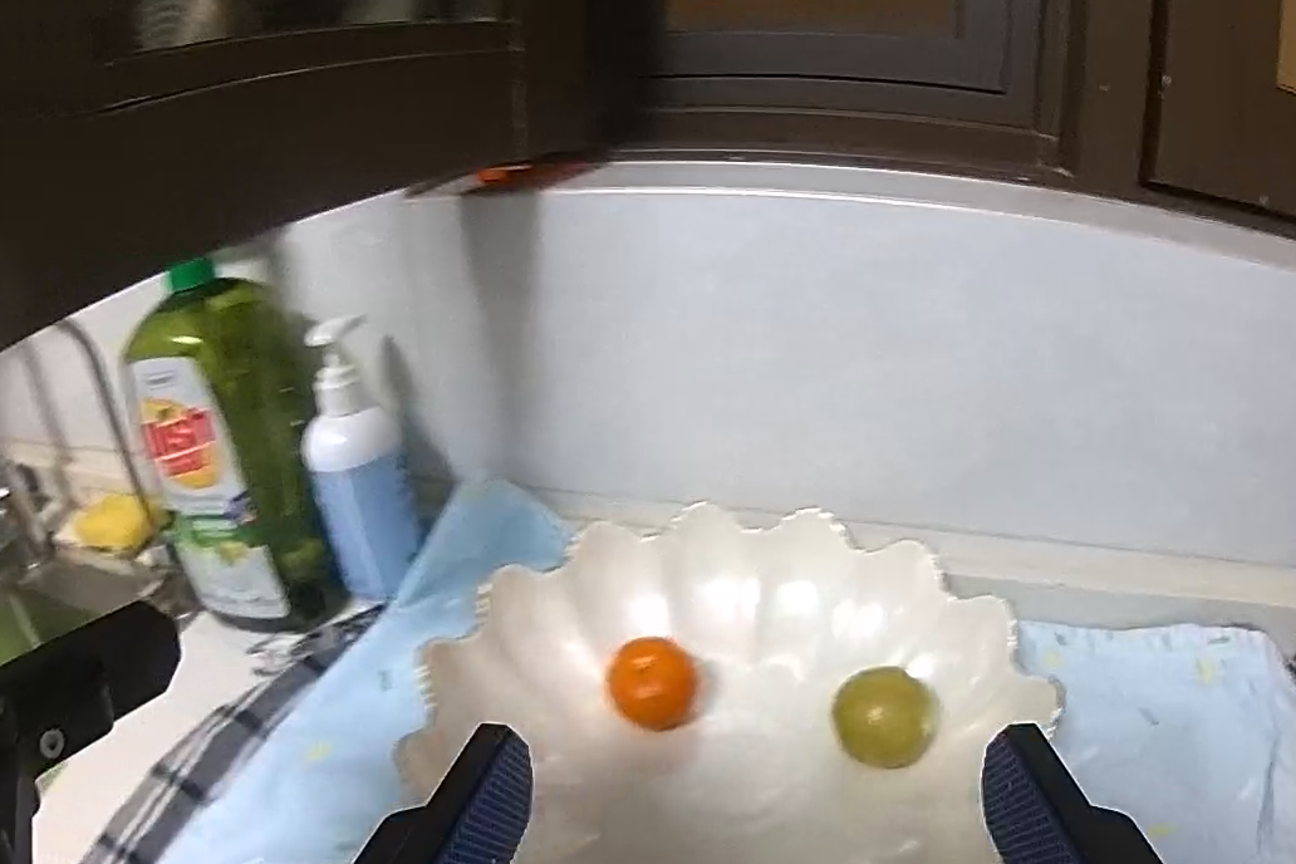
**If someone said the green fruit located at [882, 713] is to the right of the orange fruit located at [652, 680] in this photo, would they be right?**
yes

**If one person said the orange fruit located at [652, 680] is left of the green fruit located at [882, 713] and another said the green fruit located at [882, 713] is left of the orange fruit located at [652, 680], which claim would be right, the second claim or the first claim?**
the first claim

